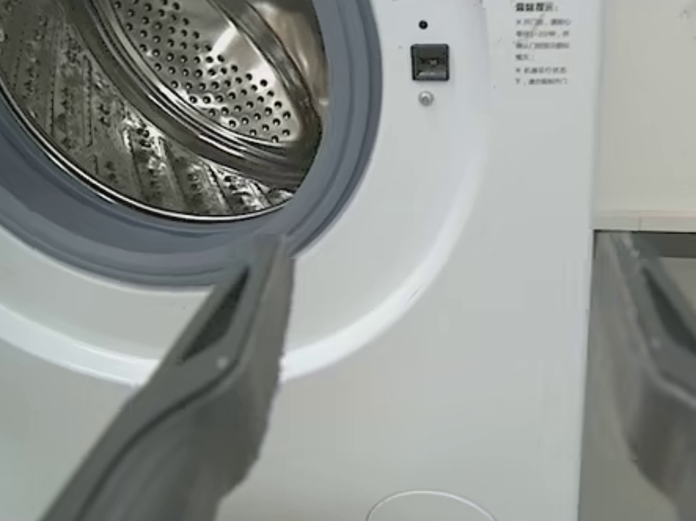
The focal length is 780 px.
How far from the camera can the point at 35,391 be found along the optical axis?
2.162ft

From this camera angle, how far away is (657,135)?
39.67 inches

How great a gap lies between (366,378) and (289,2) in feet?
1.51

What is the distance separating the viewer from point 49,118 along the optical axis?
0.66 metres

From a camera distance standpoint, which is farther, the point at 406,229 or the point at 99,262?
the point at 99,262

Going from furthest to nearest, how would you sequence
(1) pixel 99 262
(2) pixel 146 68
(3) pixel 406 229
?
(2) pixel 146 68
(1) pixel 99 262
(3) pixel 406 229

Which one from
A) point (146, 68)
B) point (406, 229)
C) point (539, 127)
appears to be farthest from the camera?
point (146, 68)

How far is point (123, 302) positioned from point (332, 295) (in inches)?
6.55

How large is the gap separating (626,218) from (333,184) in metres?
0.68

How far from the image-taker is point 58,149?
654mm

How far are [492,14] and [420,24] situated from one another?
4.9cm

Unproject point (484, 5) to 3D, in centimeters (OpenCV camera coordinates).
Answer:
(7.2, -13.6, 40.3)

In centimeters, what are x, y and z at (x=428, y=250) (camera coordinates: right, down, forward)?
(5.2, -0.7, 51.1)

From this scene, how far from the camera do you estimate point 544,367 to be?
52.3cm

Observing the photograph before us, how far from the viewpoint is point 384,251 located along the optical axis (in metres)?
0.52

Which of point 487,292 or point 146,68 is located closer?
point 487,292

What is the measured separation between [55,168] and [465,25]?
36.6cm

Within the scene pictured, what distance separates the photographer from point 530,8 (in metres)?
0.40

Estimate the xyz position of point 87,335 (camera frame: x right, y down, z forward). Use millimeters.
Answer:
(-203, 57, 635)

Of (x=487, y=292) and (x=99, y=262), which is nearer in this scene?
(x=487, y=292)

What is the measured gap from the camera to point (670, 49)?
94.4cm

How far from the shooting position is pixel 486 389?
0.54 m

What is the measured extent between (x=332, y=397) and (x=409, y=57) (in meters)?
0.26
